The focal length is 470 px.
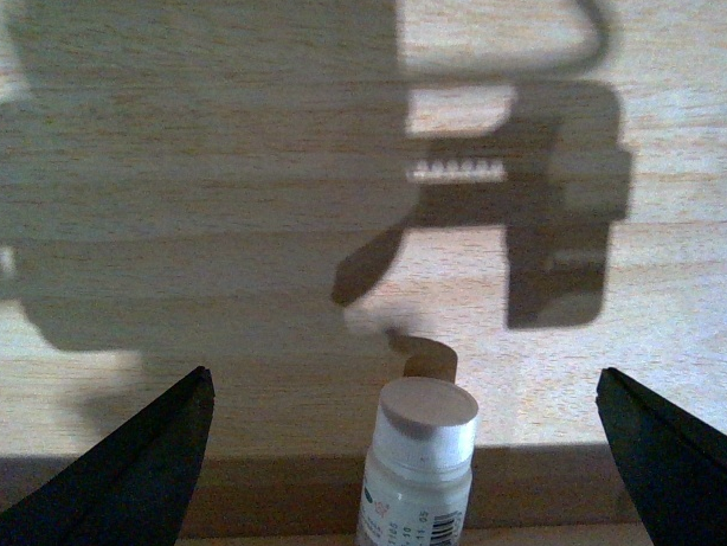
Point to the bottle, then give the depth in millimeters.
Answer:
[420,466], 115 millimeters

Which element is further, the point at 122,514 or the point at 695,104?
the point at 695,104

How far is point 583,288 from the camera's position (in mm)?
131

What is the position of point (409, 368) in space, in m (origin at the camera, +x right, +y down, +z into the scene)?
(0.013, 0.028, 0.137)

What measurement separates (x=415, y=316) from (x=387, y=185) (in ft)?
0.122

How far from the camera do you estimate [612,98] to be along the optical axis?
0.118 meters

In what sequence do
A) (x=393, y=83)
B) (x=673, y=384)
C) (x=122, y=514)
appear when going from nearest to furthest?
1. (x=122, y=514)
2. (x=393, y=83)
3. (x=673, y=384)

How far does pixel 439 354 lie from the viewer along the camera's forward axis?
0.136 m

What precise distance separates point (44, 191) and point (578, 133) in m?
0.136

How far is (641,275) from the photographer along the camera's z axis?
0.430 ft

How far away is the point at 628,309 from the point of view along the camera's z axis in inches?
5.26

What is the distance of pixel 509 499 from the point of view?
0.495ft

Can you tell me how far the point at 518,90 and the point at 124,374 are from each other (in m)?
0.131

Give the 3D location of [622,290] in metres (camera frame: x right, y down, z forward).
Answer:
(0.073, 0.005, 0.132)

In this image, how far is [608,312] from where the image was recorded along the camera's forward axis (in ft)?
0.439

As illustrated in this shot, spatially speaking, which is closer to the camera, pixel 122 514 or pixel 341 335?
pixel 122 514

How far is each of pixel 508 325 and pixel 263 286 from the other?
70 mm

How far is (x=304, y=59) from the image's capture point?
0.112 meters
